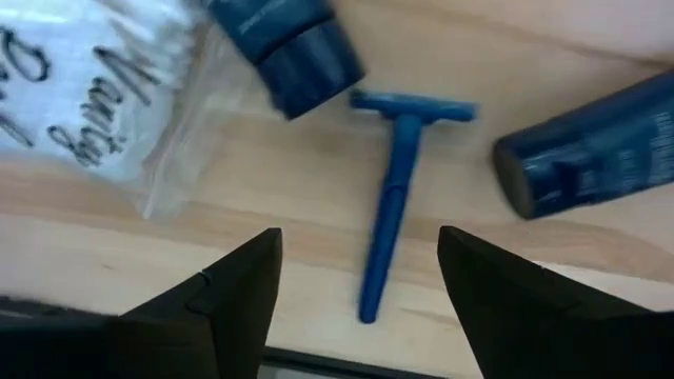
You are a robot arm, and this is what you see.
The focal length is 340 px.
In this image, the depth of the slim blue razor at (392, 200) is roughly 5 inches.
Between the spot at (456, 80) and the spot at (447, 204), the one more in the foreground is the spot at (456, 80).
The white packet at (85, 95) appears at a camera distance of 4 inches.
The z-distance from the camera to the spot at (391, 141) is 5 inches.
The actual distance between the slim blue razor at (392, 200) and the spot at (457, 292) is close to 2 inches.
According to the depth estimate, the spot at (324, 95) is 4 inches from the camera.
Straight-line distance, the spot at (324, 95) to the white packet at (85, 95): 3 inches.
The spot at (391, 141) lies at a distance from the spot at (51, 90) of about 4 inches.
